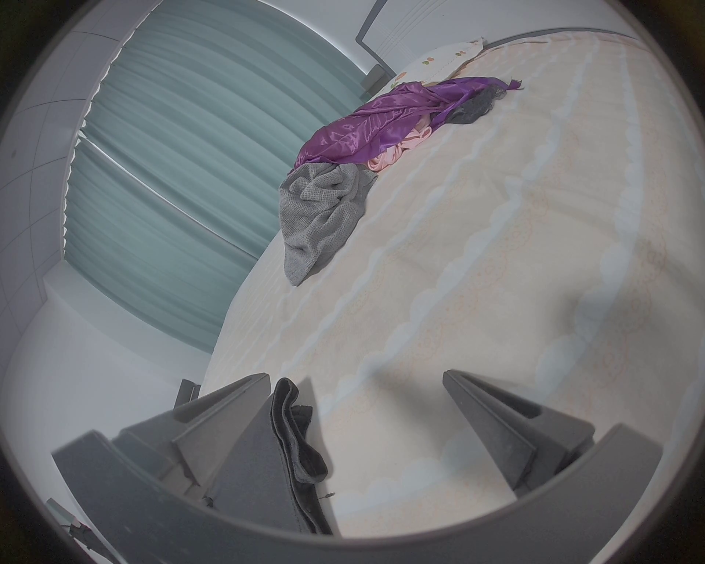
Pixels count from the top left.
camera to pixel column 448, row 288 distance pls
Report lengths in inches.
4.4 in.

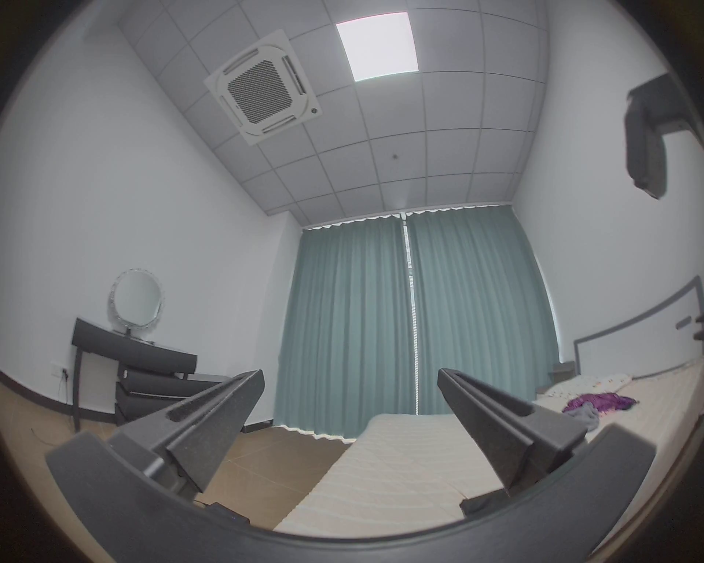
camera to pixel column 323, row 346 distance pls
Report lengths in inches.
84.7 in.

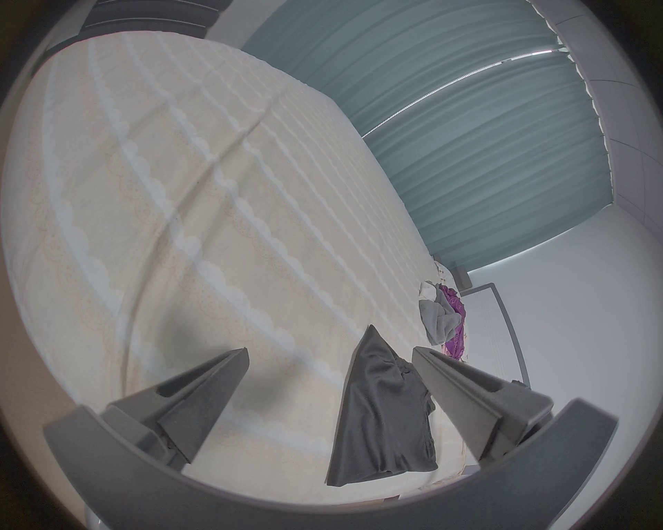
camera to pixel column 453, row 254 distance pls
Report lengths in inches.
64.2 in.

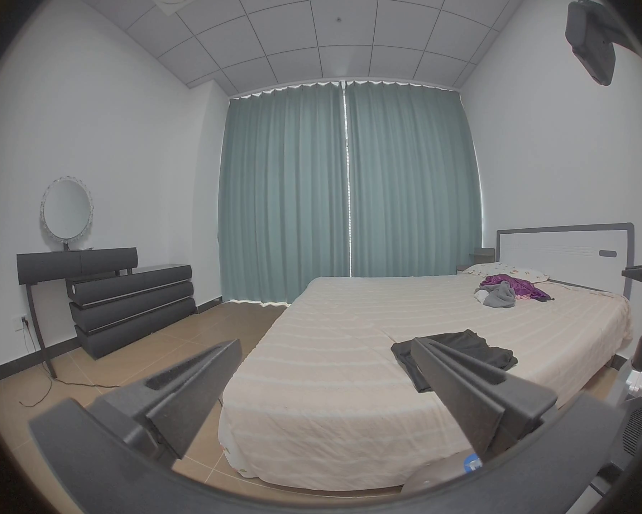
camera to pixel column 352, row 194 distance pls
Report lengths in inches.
77.2 in.

